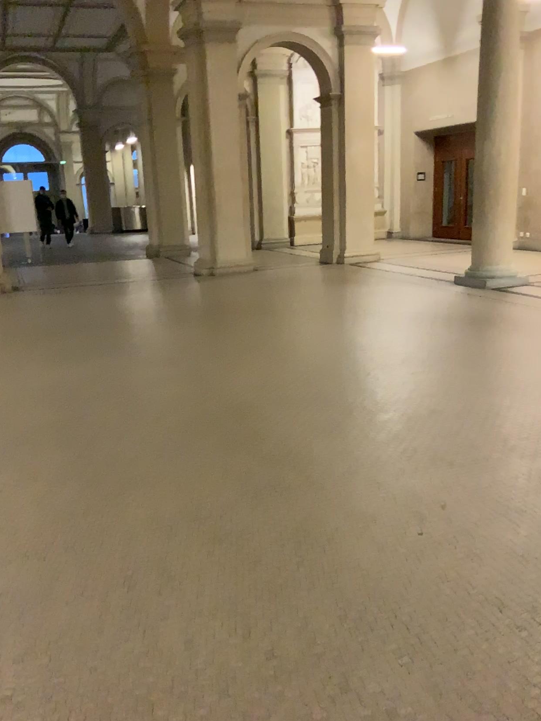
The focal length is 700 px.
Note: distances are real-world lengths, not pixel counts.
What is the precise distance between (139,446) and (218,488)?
2.70 feet

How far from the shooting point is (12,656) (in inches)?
91.4

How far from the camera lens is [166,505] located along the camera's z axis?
11.2ft

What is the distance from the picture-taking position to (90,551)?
9.82ft

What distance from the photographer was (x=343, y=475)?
367 cm

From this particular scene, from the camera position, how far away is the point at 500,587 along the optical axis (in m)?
2.62

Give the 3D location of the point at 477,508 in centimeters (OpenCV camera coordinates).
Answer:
(96, 69, 324)

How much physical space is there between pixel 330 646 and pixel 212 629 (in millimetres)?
418

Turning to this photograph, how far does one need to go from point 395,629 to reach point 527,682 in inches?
17.5

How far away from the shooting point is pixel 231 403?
4.91 metres

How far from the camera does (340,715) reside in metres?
2.02

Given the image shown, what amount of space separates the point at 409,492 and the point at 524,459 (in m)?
0.77

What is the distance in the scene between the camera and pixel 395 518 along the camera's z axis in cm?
318

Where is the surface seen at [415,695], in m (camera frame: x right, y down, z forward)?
(0.43, 1.00, 2.09)

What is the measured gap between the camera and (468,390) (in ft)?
16.2

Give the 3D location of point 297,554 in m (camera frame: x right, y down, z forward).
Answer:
(0.11, 0.81, 2.91)
